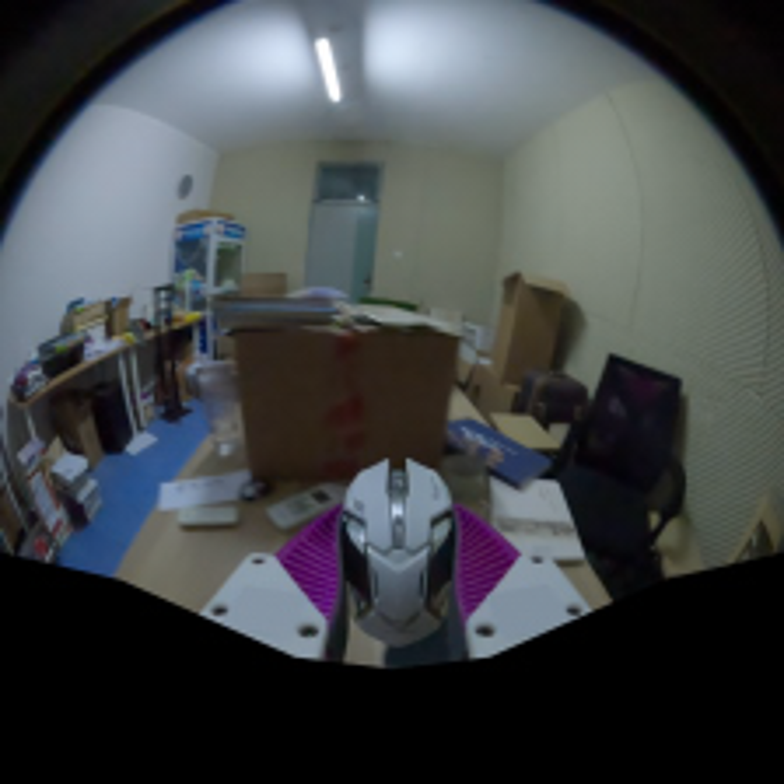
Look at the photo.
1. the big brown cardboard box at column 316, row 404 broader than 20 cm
yes
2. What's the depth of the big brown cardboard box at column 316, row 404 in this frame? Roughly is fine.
54 cm
